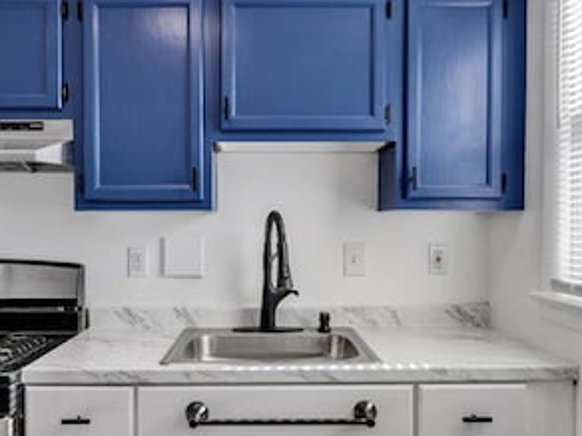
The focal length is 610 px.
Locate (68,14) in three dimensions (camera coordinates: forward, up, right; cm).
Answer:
(202, 69, -76)

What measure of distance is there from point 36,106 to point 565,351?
1.83 m

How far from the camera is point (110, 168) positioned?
2.02m

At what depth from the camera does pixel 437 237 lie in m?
2.38

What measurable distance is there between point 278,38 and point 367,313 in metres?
1.07

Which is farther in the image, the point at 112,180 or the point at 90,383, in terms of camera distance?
the point at 112,180

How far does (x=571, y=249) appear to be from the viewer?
1.84 m

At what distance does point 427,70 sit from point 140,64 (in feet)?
3.18

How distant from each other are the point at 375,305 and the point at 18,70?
5.07ft

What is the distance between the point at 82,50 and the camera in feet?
6.61

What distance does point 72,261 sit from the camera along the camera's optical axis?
2288 mm

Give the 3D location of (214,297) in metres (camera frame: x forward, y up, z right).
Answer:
(2.33, -0.31, -0.30)

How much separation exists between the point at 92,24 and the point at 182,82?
0.36 m

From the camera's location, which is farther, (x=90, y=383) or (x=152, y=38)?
(x=152, y=38)

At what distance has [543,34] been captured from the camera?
2.01 m

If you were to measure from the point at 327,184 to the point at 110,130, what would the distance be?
2.75ft

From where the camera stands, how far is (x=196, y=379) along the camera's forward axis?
1659 millimetres

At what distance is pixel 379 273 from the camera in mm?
2368

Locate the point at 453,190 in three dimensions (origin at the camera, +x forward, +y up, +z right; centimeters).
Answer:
(209, 9, 54)

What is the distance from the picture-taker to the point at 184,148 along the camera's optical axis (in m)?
2.04

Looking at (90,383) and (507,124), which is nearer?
(90,383)
